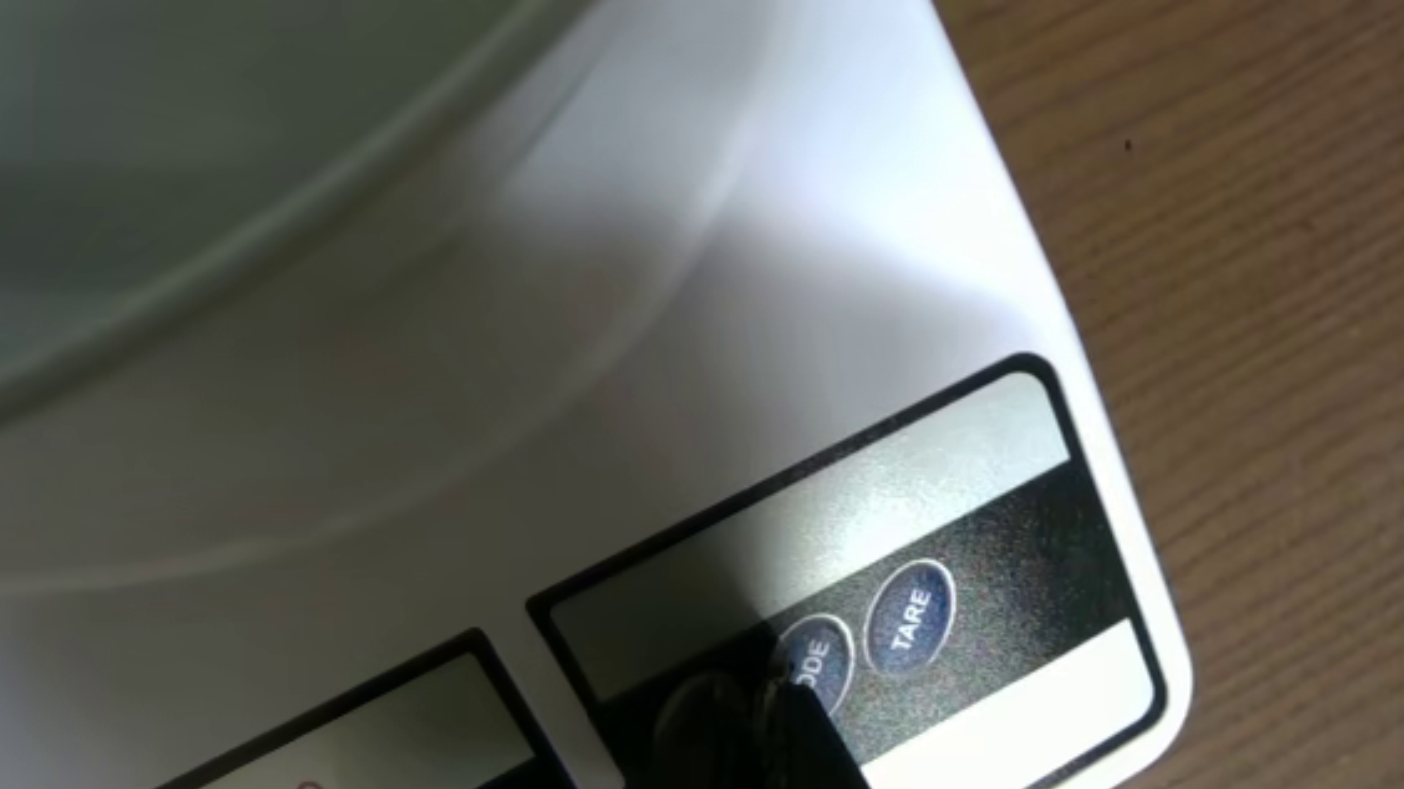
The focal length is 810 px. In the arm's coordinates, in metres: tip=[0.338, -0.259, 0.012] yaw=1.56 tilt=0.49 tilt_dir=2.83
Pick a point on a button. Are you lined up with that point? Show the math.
Button: pixel (817, 660)
Where the gripper would land: (745, 734)
Gap right in the image ≈ 0.009 m
Gap up in the image ≈ 0.008 m
Image right, in the arm's axes = (cos(yaw), sin(yaw)) = (cos(1.56), sin(1.56)) = (0.011, 1.000)
Image up, in the arm's axes = (-sin(yaw), cos(yaw)) = (-1.000, 0.011)
Move = gap right × image right + gap up × image up = 0.009 × (0.011, 1.000) + 0.008 × (-1.000, 0.011) = (-0.008, 0.009) m
New position = tip + move = (0.338, -0.259) + (-0.008, 0.009) = (0.330, -0.250) m
Length of the move = √((-0.008)² + 0.009²) = 0.012 m
Lined up (within 0.02 m)? 0.012 < 0.02, so yes
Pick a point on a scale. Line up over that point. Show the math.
Scale: pixel (695, 396)
Where the gripper would land: (745, 734)
Gap right in the image ≈ -0.007 m
Gap up in the image ≈ 0.039 m
Image right, in the arm's axes = (cos(yaw), sin(yaw)) = (cos(1.56), sin(1.56)) = (0.011, 1.000)
Image up, in the arm's axes = (-sin(yaw), cos(yaw)) = (-1.000, 0.011)
Move = gap right × image right + gap up × image up = -0.007 × (0.011, 1.000) + 0.039 × (-1.000, 0.011) = (-0.039, -0.007) m
New position = tip + move = (0.338, -0.259) + (-0.039, -0.007) = (0.299, -0.266) m
Length of the move = √((-0.039)² + (-0.007)²) = 0.040 m
Lined up before moving (within 0.02 m)? 0.040 ≥ 0.02, so no
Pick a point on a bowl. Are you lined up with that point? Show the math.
Bowl: pixel (200, 150)
Where the gripper would land: (745, 734)
Gap right in the image ≈ -0.063 m
Gap up in the image ≈ 0.065 m
Image right, in the arm's axes = (cos(yaw), sin(yaw)) = (cos(1.56), sin(1.56)) = (0.011, 1.000)
Image up, in the arm's axes = (-sin(yaw), cos(yaw)) = (-1.000, 0.011)
Move = gap right × image right + gap up × image up = -0.063 × (0.011, 1.000) + 0.065 × (-1.000, 0.011) = (-0.066, -0.062) m
New position = tip + move = (0.338, -0.259) + (-0.066, -0.062) = (0.272, -0.321) m
Length of the move = √((-0.066)² + (-0.062)²) = 0.091 m
Lined up (within 0.02 m)? 0.091 ≥ 0.02, so no
